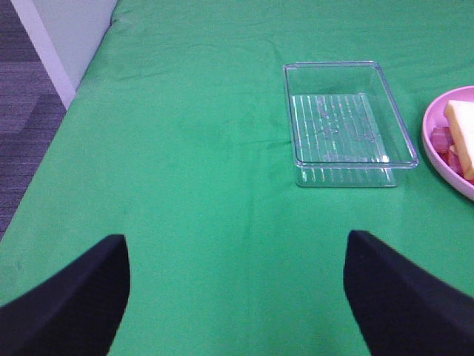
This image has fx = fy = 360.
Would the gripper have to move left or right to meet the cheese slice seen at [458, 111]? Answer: Right, I think.
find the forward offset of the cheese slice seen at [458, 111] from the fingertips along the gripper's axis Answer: Still 33.7 cm.
